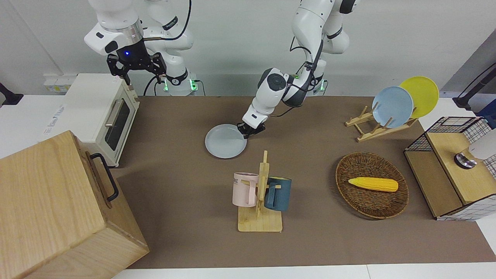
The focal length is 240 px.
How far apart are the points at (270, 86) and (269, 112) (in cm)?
12.0
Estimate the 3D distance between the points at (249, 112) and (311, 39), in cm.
33.3
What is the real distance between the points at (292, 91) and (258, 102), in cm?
13.7
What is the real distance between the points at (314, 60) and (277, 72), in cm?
13.7
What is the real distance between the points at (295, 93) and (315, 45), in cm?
17.6
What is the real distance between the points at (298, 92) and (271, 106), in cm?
12.1
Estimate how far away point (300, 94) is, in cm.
87.7
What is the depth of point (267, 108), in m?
0.86
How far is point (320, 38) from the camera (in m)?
0.83
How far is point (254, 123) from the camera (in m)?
0.88
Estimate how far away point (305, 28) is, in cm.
81.0
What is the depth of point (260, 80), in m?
0.87
